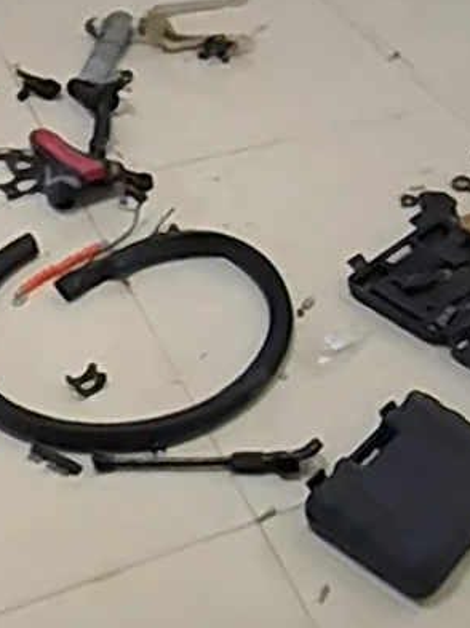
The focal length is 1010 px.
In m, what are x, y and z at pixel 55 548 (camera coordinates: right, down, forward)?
(-0.219, 0.285, 1.248)

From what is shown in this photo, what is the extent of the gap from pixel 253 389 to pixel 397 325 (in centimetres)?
25.3

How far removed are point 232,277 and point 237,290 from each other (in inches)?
1.35

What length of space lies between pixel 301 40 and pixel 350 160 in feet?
1.616

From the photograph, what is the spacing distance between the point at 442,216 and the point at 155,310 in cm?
50.6

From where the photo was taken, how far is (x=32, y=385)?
143.0cm

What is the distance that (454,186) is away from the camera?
1.787 metres

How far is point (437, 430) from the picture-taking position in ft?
4.085

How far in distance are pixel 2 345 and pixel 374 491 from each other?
0.603 meters

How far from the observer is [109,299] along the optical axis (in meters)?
1.571

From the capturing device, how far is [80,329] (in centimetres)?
151.8

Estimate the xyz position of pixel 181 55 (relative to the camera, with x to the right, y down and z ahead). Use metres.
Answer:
(-0.112, -0.543, 2.117)

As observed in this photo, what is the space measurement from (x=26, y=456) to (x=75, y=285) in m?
0.339

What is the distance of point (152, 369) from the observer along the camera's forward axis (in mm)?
1449

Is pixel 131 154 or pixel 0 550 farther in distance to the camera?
pixel 131 154

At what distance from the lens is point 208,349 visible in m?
1.469

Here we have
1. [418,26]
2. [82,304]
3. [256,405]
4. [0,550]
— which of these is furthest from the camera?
[418,26]

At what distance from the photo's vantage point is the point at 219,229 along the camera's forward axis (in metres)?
1.687

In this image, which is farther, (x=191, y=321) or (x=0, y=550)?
(x=191, y=321)

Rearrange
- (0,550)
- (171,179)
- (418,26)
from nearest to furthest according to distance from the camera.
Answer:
(0,550) < (171,179) < (418,26)

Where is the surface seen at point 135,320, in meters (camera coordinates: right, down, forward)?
(-0.150, 0.009, 1.529)

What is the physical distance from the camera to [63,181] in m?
1.747

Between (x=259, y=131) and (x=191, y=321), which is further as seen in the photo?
(x=259, y=131)
